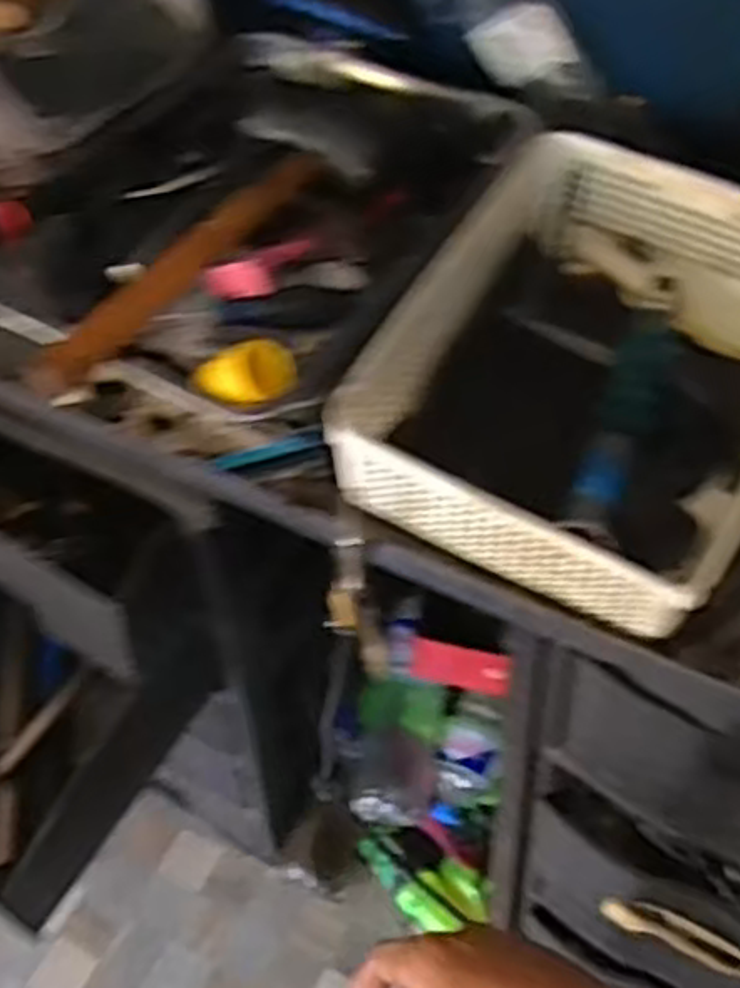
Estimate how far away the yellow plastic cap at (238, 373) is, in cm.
68.5
